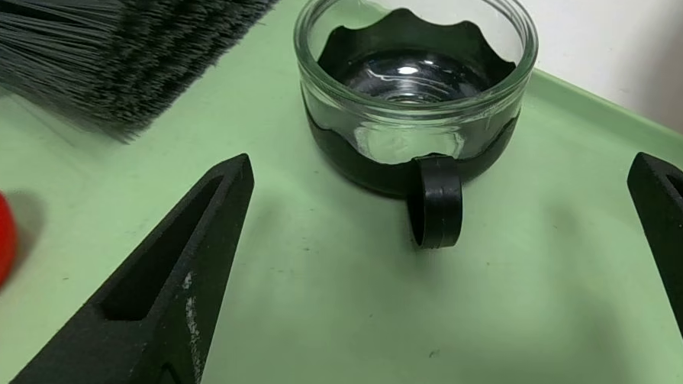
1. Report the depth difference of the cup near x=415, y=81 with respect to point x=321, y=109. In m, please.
It's 0.030 m deeper.
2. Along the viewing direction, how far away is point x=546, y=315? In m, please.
About 0.158 m from the camera.
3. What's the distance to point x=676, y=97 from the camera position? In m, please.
It's 0.226 m away.
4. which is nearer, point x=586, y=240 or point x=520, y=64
Looks like point x=520, y=64.
